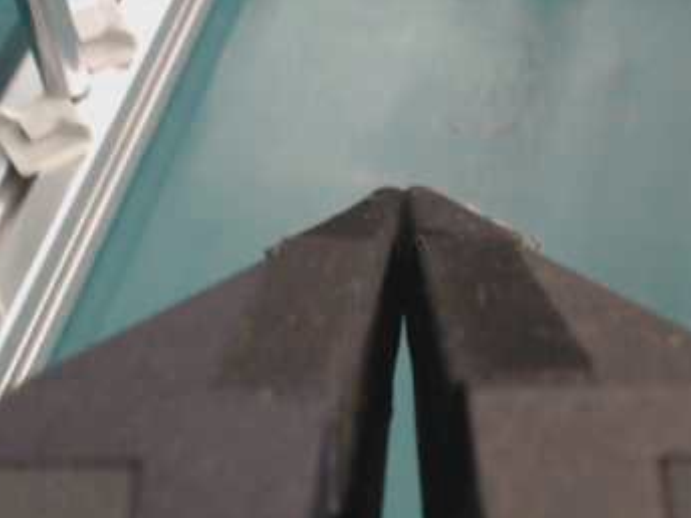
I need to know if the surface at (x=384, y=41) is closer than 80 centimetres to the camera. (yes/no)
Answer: yes
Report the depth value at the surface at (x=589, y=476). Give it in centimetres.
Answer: approximately 7.3 centimetres
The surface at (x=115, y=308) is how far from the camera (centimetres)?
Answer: approximately 31.8 centimetres
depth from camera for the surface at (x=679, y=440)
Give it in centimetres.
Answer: approximately 7.6 centimetres
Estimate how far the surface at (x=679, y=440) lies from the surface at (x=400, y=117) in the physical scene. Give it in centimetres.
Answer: approximately 27.9 centimetres
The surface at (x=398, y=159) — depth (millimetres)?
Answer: approximately 342 millimetres
